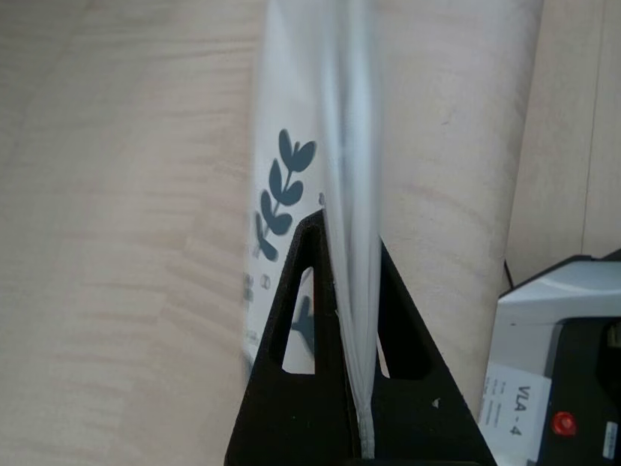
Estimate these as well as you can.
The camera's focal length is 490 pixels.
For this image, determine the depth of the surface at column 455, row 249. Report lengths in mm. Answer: 195 mm.
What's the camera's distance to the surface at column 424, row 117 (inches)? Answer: 8.6 in.
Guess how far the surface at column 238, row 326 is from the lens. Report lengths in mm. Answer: 200 mm.
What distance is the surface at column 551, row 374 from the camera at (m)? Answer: 0.656 m.
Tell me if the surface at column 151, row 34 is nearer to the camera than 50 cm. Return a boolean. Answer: True
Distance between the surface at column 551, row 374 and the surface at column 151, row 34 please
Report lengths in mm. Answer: 633 mm.
